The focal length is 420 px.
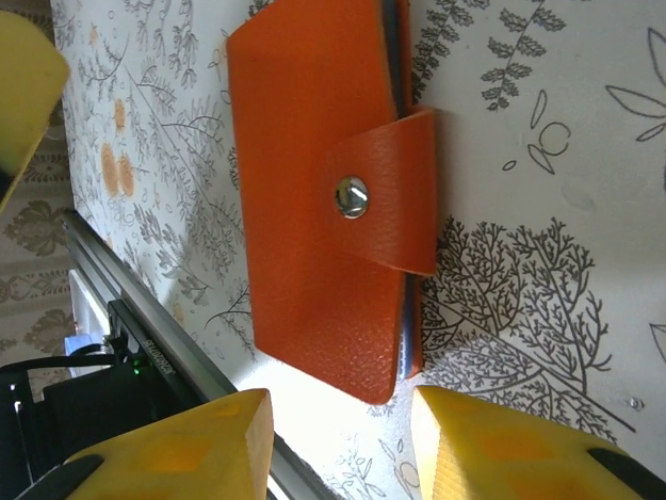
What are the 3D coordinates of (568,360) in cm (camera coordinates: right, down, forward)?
(4.7, 2.2, 8.2)

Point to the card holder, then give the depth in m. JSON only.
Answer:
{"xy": [313, 207], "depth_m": 0.113}

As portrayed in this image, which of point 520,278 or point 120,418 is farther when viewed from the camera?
point 120,418

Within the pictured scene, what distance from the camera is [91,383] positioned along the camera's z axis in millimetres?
255

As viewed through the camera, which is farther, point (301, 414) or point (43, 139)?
point (43, 139)

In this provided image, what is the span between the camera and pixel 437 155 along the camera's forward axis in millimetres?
98

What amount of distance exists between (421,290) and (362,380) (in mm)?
29

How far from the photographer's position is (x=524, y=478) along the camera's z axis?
0.188 feet

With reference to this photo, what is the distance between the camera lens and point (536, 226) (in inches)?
3.27

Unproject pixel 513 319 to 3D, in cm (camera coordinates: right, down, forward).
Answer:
(3.9, 1.5, 9.0)

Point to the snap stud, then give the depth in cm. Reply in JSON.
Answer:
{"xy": [351, 196], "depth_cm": 9.9}

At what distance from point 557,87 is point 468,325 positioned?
0.054 meters

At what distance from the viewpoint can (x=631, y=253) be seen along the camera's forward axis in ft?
0.235

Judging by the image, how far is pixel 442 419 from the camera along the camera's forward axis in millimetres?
73

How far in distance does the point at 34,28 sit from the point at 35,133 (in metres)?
0.027

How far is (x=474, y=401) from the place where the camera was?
8.0 cm

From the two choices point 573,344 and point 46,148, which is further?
point 46,148

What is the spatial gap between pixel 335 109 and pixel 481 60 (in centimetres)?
3.5

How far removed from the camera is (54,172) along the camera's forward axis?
47.5 centimetres
